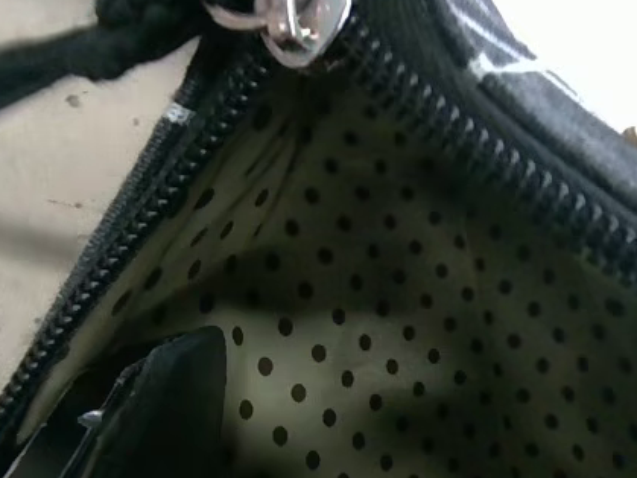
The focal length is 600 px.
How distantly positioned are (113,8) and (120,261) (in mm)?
29

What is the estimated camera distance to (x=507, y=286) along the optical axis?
11.3 cm

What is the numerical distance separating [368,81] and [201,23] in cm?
2.0

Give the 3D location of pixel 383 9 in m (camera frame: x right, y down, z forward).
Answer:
(0.006, -0.021, 0.057)

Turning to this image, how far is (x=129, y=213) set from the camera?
0.07m

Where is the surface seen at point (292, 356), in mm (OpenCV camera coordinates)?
(-5, 22, 112)

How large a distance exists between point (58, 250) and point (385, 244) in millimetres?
60

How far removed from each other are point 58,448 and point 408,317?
0.237 ft

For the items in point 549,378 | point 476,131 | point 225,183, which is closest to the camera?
point 476,131

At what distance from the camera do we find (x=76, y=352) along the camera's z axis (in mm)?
71

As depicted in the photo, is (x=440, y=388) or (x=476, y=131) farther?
(x=440, y=388)

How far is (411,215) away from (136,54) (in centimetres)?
6.1

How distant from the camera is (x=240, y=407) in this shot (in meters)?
0.11

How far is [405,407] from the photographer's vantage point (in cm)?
11.7

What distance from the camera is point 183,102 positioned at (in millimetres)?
67

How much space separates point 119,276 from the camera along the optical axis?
0.225 feet

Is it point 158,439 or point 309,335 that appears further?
point 309,335

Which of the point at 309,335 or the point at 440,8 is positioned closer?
the point at 440,8

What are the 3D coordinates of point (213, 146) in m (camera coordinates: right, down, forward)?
(-0.011, -0.010, 0.065)

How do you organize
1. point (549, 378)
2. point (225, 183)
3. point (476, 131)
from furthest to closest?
point (549, 378)
point (225, 183)
point (476, 131)

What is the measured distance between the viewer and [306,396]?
0.11 meters

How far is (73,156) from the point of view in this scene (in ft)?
0.37

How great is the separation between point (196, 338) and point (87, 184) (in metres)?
0.04
